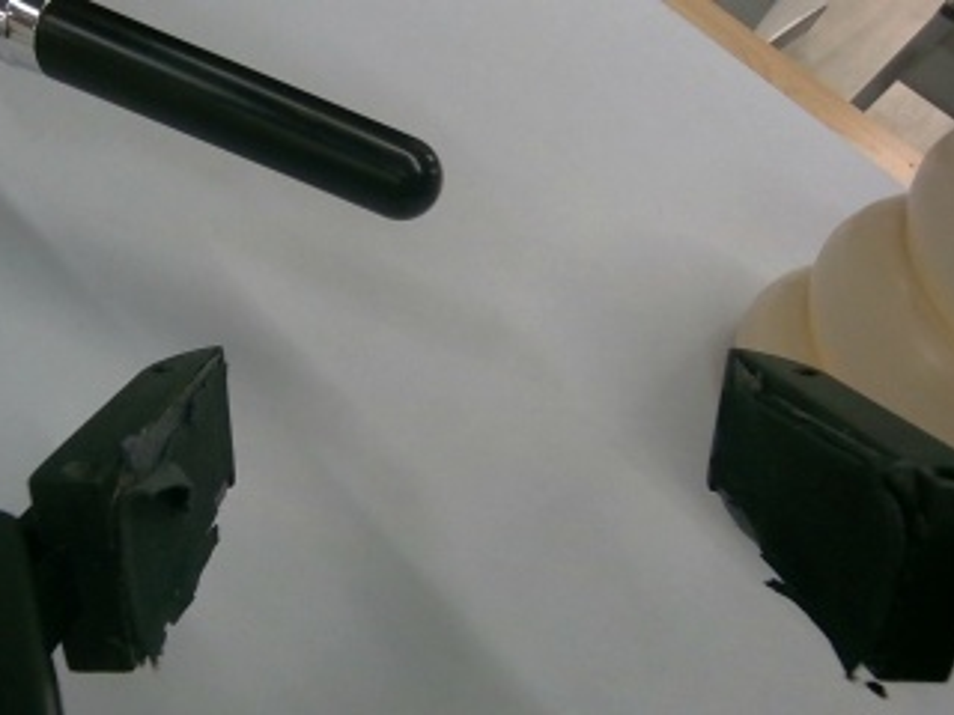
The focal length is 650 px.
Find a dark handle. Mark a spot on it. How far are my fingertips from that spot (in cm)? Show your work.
Where the fingertips would meet: at (461, 394), depth: about 11.2 cm
Dark handle: at (102, 52), depth: about 11.8 cm
Forward = object depth - fingertip depth = 11.8 - 11.2 = 0.6 cm
Right of the fingertips: about -6.5 cm
Down from the fingertips: about -6.3 cm
Distance = sqrt(forward^2 + right^2 + down^2) = sqrt(0.6^2 + (-6.5)^2 + (-6.3)^2) = 9.1 cm
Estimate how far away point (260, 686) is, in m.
0.14
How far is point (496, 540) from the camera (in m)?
0.16
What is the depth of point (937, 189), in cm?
15.0
